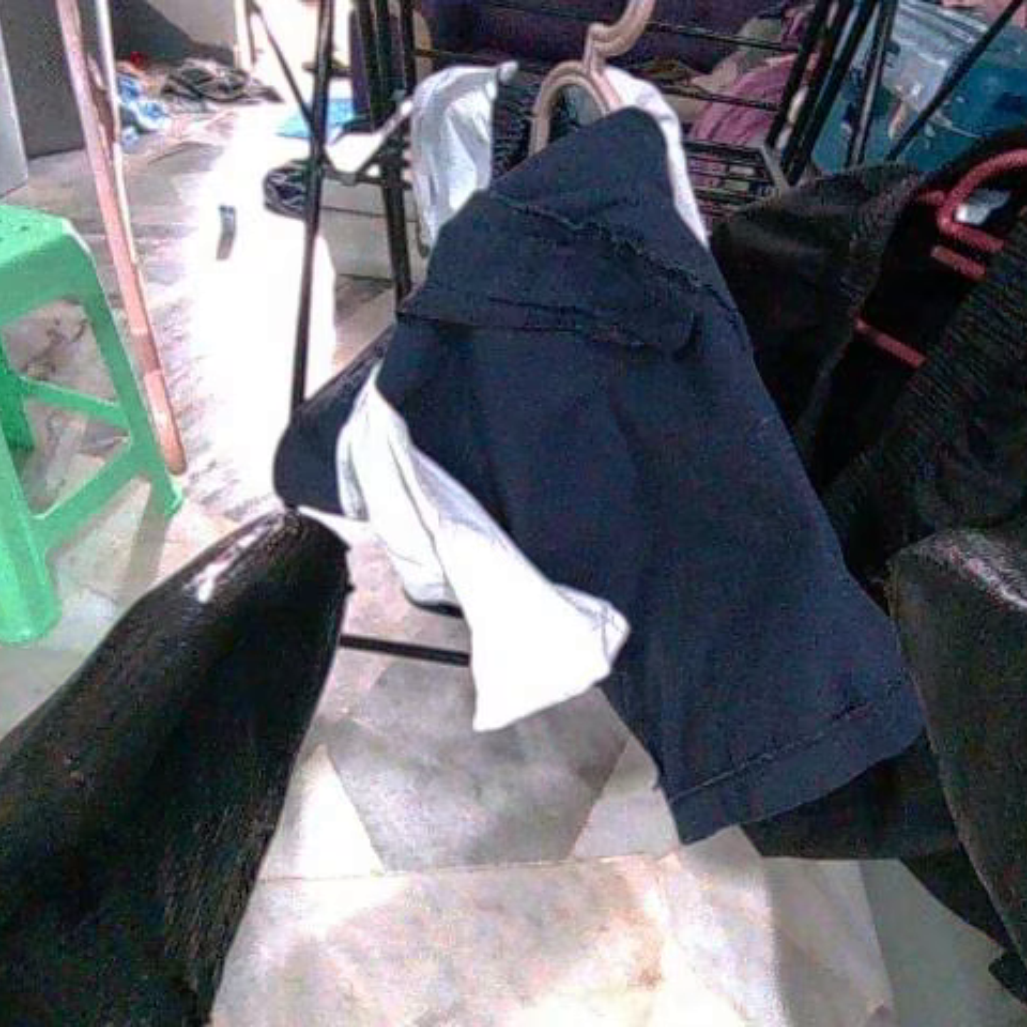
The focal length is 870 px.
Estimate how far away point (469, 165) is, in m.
0.41
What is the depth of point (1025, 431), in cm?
33.8
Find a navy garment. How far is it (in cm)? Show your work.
Position in the image: (572, 369)
Edge pixels: (487, 190), (779, 812)
Span in pixels = √((779 − 487)² + (812 − 190)²) = 687 px
Real span ≈ 25.1 cm
Depth = focal length × real span ÷ span in pixels = 870 × 25.1 ÷ 687 = 31.8 cm
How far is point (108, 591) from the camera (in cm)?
104.8
